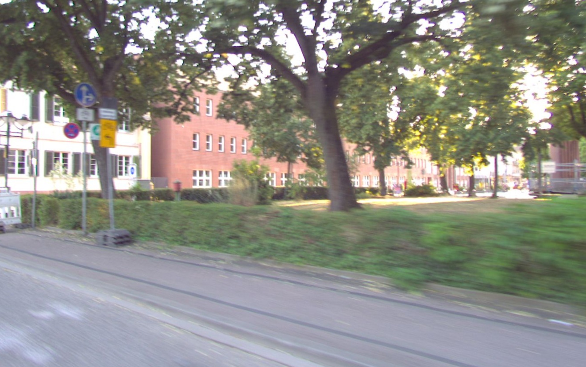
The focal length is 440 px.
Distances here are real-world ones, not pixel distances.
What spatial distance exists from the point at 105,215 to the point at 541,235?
9.40 meters

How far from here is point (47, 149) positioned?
1051 inches

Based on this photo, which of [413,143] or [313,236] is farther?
[413,143]

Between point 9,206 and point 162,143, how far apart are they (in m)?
22.2

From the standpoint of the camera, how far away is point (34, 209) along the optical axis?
13.0m

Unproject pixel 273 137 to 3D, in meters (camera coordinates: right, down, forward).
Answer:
(-1.10, -2.54, 24.82)

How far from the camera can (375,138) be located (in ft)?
108

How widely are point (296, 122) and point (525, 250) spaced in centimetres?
1924

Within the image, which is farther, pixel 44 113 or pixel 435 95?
pixel 435 95

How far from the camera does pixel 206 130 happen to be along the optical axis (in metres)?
37.4

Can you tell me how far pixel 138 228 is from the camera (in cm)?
994

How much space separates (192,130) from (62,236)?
25685 mm

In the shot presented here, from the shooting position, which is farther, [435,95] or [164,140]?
[164,140]

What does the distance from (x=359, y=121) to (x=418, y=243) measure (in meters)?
10.2

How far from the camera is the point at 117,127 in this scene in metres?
9.78

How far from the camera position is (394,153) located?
3410 centimetres

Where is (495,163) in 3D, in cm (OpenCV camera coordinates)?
(1317, -131, 3009)

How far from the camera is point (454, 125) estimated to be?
30736mm

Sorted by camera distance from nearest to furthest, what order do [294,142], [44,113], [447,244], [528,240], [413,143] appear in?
[528,240] < [447,244] < [294,142] < [44,113] < [413,143]

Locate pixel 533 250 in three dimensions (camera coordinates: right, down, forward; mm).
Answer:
(2678, 721, 5214)

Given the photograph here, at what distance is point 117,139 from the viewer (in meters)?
9.78

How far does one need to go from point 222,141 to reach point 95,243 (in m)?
30.1

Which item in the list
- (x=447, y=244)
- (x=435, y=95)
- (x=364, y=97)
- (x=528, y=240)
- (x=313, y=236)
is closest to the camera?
(x=528, y=240)
